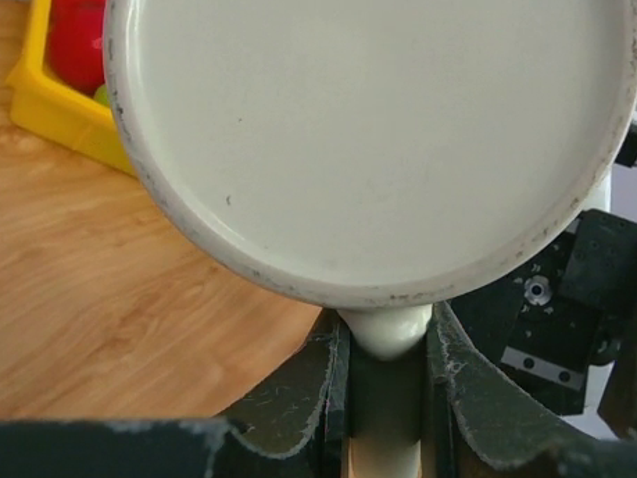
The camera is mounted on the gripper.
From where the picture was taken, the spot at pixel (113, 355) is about 0.46 m away.
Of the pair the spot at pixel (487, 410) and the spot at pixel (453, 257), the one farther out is the spot at pixel (453, 257).
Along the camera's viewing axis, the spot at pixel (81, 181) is 0.55 m out.
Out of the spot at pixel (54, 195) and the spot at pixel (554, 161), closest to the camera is the spot at pixel (554, 161).
